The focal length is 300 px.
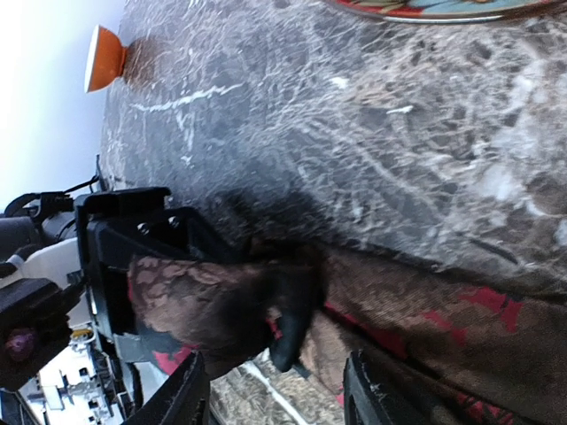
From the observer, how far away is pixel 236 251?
0.157 meters

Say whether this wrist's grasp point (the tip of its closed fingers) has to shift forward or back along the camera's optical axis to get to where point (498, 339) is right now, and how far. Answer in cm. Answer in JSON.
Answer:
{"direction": "back", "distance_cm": 2.9}

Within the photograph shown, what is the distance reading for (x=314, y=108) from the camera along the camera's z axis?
120mm

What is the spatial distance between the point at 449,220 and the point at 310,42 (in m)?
0.093

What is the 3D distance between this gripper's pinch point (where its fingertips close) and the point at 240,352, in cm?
2.2

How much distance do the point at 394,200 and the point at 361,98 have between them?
0.039 metres

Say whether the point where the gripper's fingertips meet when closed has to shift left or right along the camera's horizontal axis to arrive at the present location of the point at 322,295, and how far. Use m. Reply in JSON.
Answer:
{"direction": "right", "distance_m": 0.018}

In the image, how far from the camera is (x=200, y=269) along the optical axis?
10.2cm

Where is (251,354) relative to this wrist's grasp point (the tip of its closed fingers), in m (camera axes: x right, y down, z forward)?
(-0.010, 0.006, 0.021)

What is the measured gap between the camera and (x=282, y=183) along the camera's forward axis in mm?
138

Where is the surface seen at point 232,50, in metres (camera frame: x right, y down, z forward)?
(-0.026, -0.099, 0.165)

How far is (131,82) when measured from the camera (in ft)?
1.189

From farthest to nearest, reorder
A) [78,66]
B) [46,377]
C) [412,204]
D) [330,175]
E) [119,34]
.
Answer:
[46,377]
[78,66]
[119,34]
[330,175]
[412,204]

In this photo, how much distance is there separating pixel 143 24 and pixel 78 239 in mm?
337

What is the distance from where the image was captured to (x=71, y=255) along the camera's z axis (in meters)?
0.143

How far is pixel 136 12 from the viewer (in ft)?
1.214

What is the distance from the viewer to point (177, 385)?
0.070 meters

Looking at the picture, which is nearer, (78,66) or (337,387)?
(337,387)

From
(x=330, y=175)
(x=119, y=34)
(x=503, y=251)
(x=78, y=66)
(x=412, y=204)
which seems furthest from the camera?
(x=78, y=66)

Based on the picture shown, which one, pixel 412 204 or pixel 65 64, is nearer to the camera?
pixel 412 204

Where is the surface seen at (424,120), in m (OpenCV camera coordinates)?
(0.047, -0.029, 0.085)

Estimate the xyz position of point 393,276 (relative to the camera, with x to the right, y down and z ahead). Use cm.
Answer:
(3.9, 2.1, 9.4)

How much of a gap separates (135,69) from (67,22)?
1.111 feet

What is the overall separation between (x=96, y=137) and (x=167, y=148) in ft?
1.675

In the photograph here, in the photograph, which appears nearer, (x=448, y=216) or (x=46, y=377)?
(x=448, y=216)

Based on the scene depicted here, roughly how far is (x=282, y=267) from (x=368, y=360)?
0.150ft

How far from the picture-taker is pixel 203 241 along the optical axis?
0.523ft
